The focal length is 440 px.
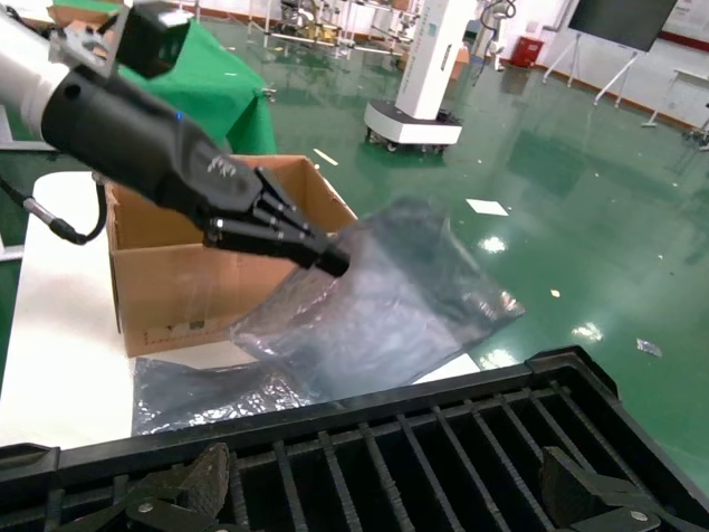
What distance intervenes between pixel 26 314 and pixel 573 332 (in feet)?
6.829

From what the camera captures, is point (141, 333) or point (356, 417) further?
point (141, 333)

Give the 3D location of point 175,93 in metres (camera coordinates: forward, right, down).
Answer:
(1.382, -0.565, -0.546)

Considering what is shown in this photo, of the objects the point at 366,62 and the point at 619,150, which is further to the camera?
the point at 366,62

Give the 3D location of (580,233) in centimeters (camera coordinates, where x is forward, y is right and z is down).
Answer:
(299.3, 155.6, -22.7)

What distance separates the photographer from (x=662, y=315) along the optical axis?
235.9 centimetres

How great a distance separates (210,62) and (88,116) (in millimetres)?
1514

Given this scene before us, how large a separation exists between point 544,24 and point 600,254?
6253 millimetres

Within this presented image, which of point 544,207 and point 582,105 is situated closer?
point 544,207

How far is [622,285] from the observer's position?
8.314 ft

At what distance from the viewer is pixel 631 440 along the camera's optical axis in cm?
42.4

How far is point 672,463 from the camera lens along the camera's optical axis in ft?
1.327

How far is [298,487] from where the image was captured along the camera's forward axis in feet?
1.205

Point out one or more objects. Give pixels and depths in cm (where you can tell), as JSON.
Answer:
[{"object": "container", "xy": [444, 445], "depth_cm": 40.8}, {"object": "held bag", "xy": [389, 300]}, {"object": "box", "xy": [166, 288], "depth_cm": 51.0}]

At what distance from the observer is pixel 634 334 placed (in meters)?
2.141

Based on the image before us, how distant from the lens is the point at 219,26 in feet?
18.092

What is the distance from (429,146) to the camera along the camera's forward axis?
11.729ft

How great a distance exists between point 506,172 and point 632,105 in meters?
4.677
